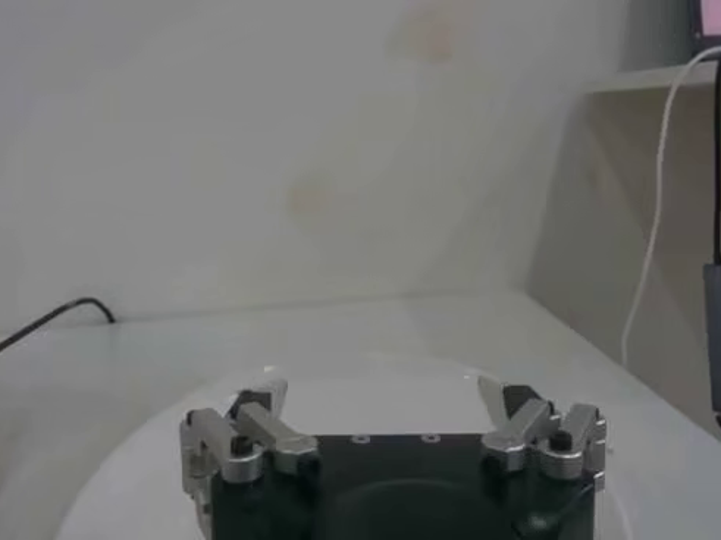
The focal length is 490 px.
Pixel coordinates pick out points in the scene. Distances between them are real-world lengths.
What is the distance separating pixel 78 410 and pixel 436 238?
456 millimetres

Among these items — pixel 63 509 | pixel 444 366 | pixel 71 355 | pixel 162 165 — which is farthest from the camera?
pixel 162 165

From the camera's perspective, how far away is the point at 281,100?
1.929ft

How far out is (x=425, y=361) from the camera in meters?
0.440

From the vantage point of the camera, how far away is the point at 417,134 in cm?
62.3

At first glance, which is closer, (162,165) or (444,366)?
(444,366)

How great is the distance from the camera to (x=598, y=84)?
608 mm

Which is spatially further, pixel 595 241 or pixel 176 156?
pixel 595 241

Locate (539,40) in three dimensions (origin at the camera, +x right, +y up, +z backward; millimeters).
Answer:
(230, 294, -620)

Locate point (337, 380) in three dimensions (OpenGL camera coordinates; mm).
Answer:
(-21, -97, -425)

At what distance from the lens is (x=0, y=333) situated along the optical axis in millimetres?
593

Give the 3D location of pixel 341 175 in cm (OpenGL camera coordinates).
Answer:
(-2.4, 12.0, -61.9)

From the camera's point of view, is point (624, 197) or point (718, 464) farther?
point (624, 197)

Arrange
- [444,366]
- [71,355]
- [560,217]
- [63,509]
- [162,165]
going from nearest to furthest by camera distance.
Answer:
[63,509], [444,366], [71,355], [162,165], [560,217]

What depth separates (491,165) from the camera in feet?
2.123

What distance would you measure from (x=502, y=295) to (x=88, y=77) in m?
0.570

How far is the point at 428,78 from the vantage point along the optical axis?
60.9 centimetres

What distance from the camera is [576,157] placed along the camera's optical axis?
663mm

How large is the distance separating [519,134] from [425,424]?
43.5cm

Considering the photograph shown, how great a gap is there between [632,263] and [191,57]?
66.1 cm

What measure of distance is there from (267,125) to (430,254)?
26.9 cm

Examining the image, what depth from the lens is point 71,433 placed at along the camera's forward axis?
1.278 ft

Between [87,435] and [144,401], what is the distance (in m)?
0.054
